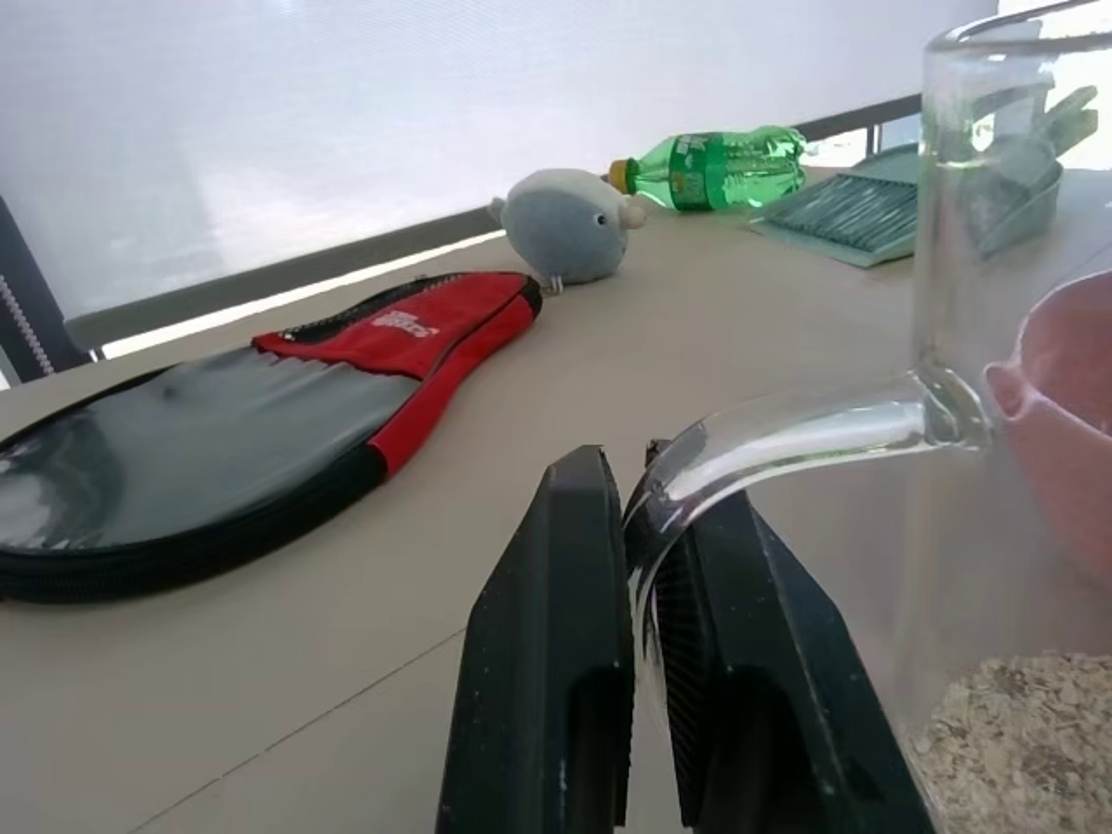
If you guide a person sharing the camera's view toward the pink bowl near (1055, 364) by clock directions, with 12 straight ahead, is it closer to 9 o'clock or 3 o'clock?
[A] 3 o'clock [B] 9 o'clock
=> [A]
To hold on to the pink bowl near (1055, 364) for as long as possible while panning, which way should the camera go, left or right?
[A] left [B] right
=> [B]
